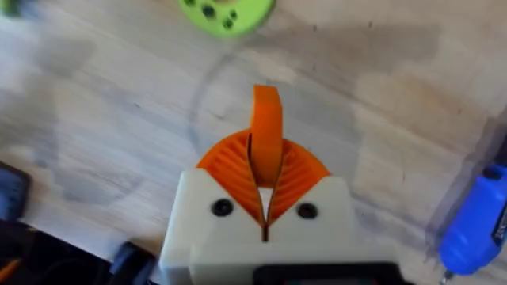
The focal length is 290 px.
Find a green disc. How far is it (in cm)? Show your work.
Location: (230, 18)
Edge pixels: (188, 18), (264, 18)
Span in the image = 264 - 188 = 76 px
Actual span: about 6.8 cm
Depth = focal length * actual span / span in the image = 290 * 6.8 / 76 = 25.9 cm
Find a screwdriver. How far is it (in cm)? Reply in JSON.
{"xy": [474, 236], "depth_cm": 27.7}
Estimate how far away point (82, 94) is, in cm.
31.1
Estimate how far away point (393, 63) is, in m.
0.28
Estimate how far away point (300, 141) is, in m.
0.31
